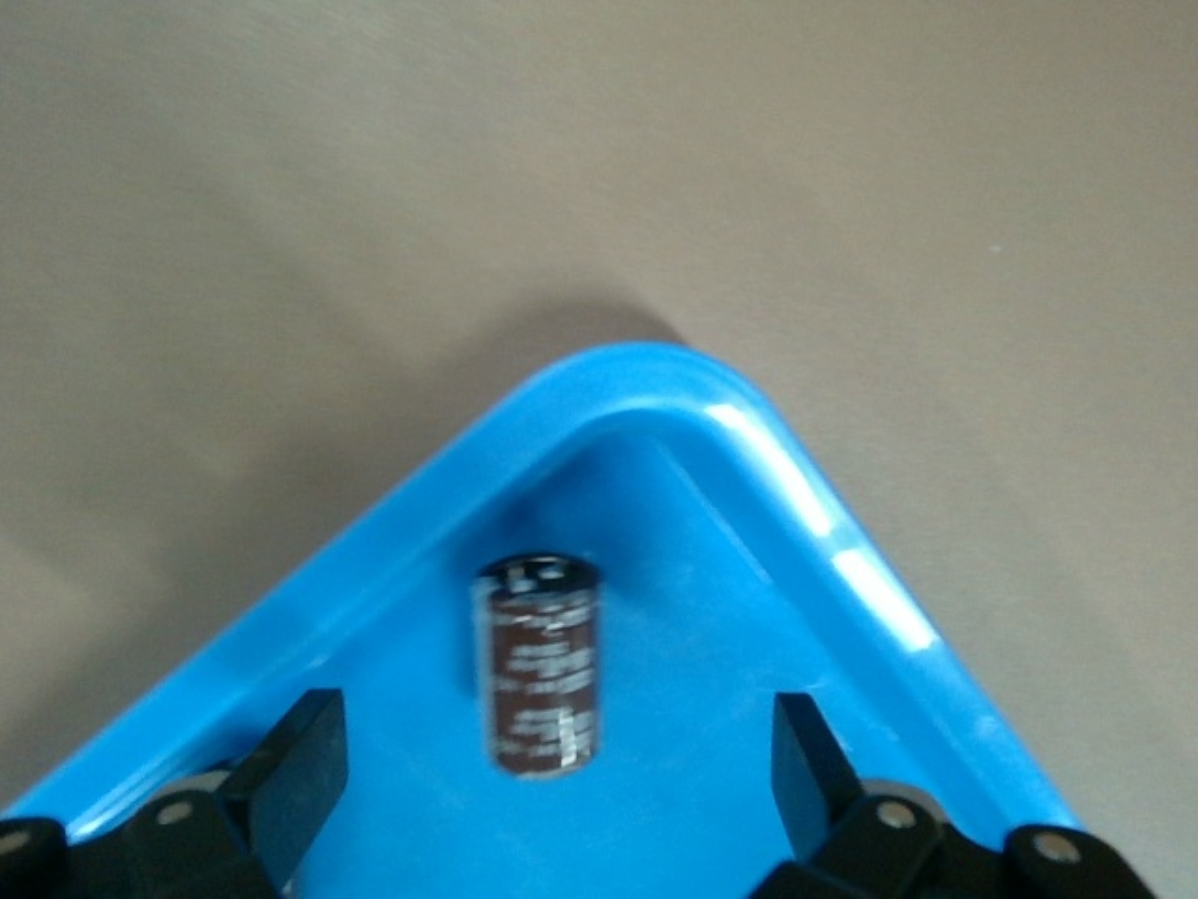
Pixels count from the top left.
how far between the capacitor at (540, 663) and the tray at (639, 386)
Report lengths in centimetres.
6.2 cm

What does the capacitor at (540, 663) measure across? Report lengths in centimetres.
2.7 cm

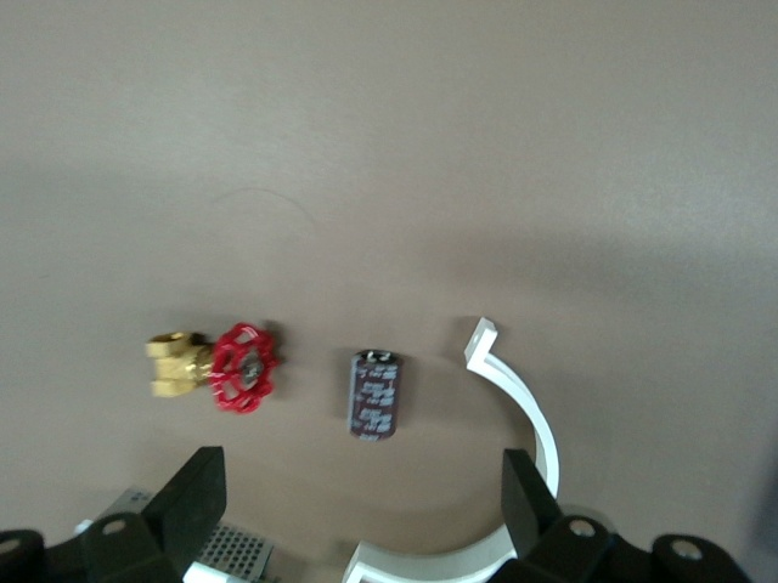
how far between the electrolytic capacitor at (378, 396) and the red wheel at (232, 367)
Report lengths in centimetres.
8.2 cm

What does the electrolytic capacitor at (378, 396) measure across? Report lengths in centimetres.
2.8 cm

